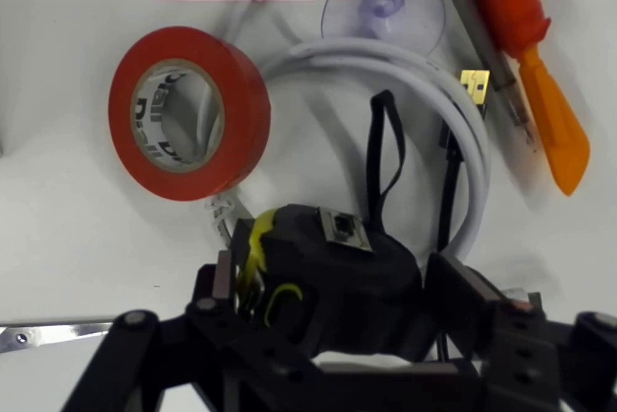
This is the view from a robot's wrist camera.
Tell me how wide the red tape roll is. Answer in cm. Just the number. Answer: 7
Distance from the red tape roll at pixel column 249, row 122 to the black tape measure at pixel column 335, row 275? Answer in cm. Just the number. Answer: 6
